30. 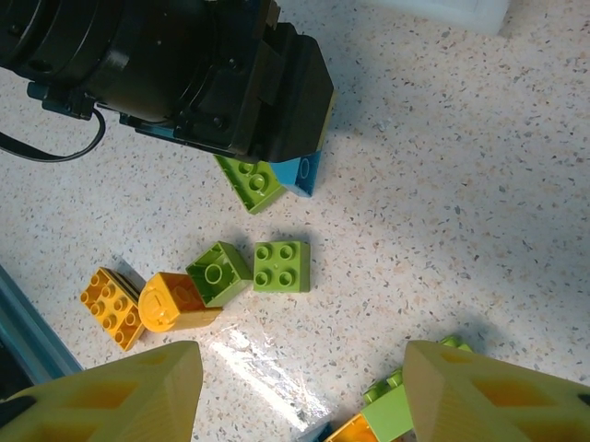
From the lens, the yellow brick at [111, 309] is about 26.7 cm away.
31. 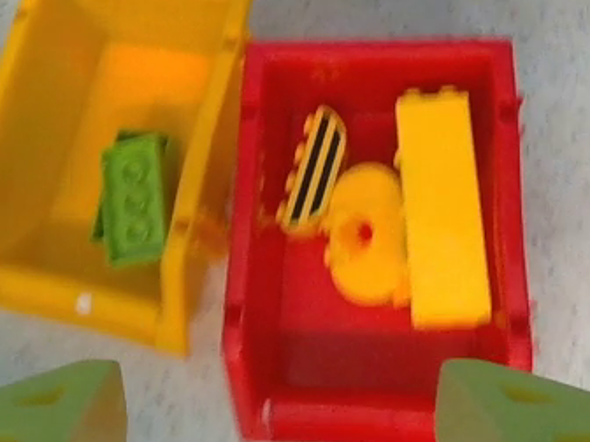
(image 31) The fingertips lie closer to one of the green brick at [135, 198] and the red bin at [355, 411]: the red bin.
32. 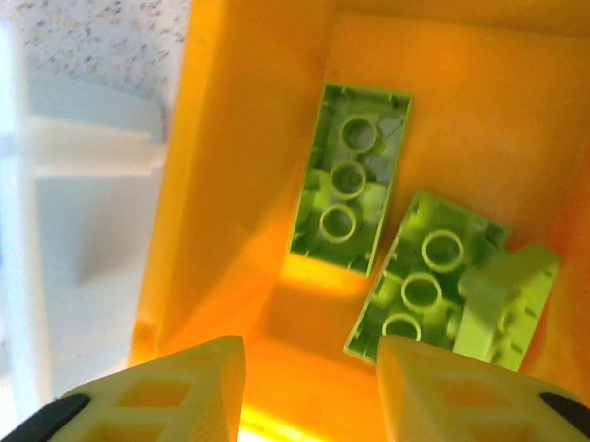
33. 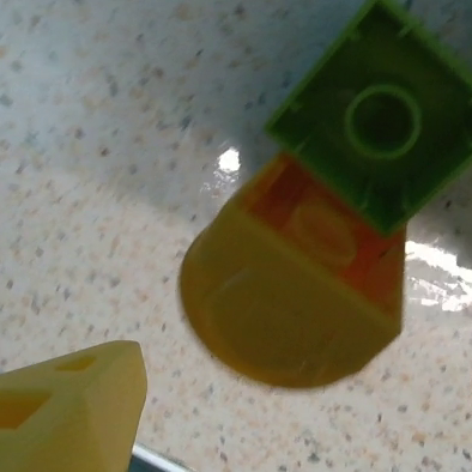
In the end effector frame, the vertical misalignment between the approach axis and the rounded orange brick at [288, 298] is 2.7 cm up.
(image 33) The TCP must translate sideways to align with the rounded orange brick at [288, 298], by 0.3 cm left.
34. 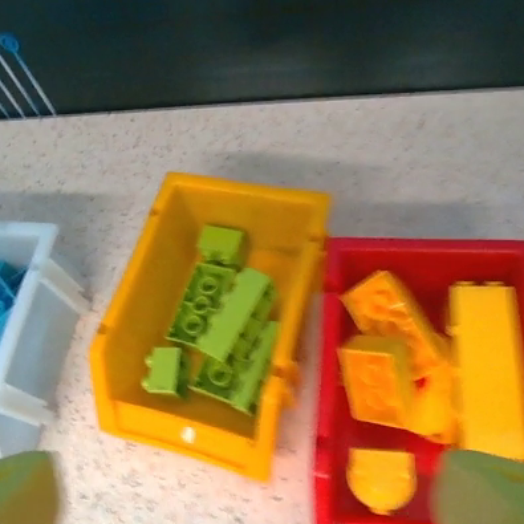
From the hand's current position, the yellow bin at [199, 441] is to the left.
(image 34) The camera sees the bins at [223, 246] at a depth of 38.6 cm.
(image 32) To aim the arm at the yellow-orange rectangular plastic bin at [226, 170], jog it 2.3 cm left and 3.7 cm up.
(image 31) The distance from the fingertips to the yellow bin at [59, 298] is 26.9 cm.
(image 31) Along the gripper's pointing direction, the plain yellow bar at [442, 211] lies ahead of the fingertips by 18.1 cm.
